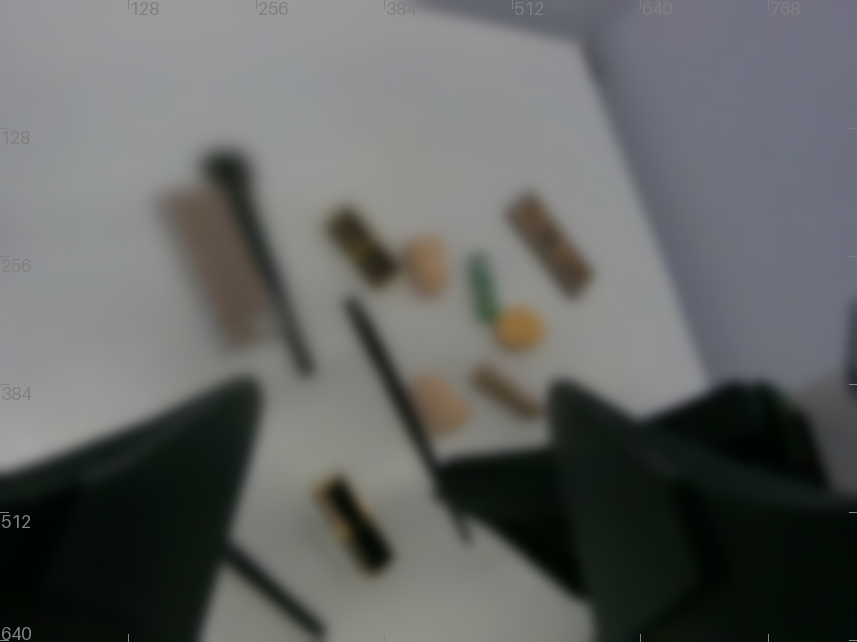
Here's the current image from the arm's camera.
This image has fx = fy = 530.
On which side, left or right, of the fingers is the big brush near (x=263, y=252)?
left
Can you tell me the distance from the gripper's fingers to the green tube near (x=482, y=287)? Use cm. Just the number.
37.4
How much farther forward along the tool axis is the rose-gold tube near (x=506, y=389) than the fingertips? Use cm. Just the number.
18.5
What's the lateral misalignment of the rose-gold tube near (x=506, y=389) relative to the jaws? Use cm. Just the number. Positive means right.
8.2
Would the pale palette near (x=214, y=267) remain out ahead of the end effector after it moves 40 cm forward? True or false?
False
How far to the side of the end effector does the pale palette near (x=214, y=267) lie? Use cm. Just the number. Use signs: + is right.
-14.8
